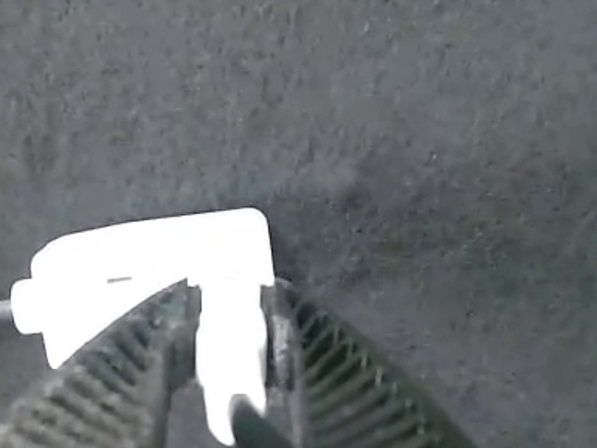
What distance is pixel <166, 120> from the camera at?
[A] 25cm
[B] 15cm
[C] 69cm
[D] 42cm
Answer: B
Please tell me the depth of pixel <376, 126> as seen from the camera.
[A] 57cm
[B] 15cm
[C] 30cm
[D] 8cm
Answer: B
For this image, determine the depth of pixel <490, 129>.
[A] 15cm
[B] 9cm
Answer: A
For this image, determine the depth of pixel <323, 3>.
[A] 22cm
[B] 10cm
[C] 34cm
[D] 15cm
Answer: D
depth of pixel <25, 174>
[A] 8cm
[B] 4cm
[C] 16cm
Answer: C
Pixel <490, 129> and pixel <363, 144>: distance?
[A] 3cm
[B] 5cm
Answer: A
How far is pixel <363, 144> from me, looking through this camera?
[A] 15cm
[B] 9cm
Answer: A
